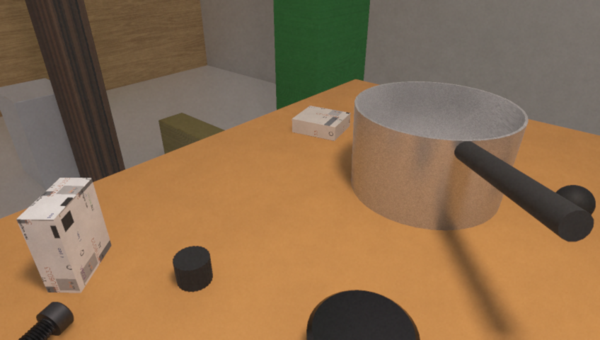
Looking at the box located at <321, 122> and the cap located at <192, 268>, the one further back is the box.
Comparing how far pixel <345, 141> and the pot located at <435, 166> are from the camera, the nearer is the pot located at <435, 166>.
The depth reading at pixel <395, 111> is 586 mm.
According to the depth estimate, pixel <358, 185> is 507 mm from the camera.
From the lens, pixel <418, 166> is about 424 mm away.
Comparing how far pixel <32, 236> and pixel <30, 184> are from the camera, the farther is pixel <30, 184>.
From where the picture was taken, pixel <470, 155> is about 370 mm away.
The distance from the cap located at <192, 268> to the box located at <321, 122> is 372 mm.
